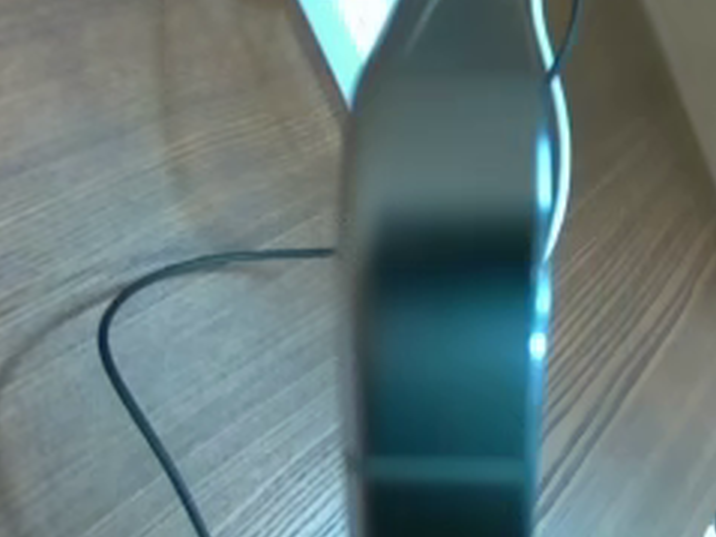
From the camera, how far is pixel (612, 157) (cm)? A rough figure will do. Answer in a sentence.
Its depth is about 75 cm.
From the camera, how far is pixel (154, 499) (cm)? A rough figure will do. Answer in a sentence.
Its depth is about 41 cm.
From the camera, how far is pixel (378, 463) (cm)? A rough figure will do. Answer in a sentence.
Its depth is about 5 cm.
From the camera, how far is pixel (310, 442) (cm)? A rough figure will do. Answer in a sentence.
Its depth is about 48 cm.
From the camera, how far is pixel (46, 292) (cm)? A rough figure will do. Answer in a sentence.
Its depth is about 40 cm.
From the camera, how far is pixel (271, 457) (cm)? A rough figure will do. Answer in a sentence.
Its depth is about 46 cm.
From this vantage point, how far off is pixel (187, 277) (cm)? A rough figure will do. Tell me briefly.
Depth: 45 cm.
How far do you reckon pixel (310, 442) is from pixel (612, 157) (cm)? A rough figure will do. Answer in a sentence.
I get 39 cm.
